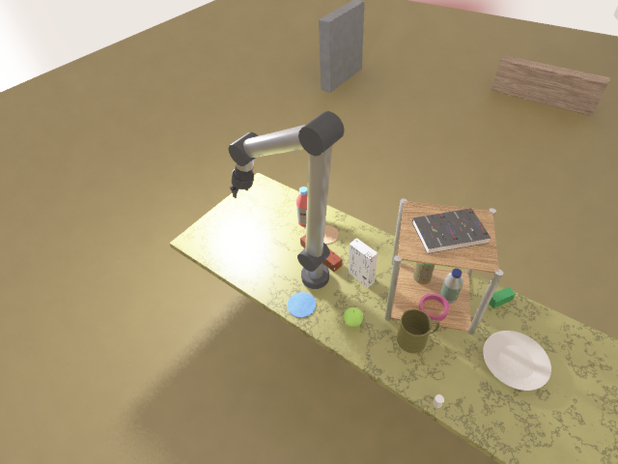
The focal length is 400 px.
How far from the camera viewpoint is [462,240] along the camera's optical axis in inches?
43.79

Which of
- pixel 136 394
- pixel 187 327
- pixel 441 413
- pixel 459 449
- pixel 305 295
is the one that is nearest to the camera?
pixel 441 413

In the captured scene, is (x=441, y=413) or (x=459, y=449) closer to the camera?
(x=441, y=413)

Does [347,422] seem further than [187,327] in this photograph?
No

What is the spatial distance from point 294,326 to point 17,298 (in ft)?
6.101

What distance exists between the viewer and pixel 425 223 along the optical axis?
3.812 ft

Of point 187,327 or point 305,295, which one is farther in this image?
point 187,327

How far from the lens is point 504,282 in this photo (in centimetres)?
218.1

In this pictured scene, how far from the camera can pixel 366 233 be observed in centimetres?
159.8

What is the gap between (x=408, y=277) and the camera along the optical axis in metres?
1.434

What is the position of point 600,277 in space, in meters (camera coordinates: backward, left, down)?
(-2.169, -1.561, 0.246)

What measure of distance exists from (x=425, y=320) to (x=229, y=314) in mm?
1205

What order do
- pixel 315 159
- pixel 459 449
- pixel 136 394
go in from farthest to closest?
1. pixel 136 394
2. pixel 459 449
3. pixel 315 159

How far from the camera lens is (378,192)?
2728mm

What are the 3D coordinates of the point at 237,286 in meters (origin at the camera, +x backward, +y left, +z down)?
(-1.457, 0.259, 0.197)

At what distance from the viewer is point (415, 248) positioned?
1128 mm

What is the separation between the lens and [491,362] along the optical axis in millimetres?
1203

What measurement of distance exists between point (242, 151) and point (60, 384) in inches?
61.09

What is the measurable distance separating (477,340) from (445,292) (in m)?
0.174

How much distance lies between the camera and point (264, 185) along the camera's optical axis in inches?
72.25

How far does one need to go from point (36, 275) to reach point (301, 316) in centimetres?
191.0

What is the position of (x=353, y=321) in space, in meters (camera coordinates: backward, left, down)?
(-1.282, -0.142, 0.283)

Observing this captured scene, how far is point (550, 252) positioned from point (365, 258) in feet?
5.065
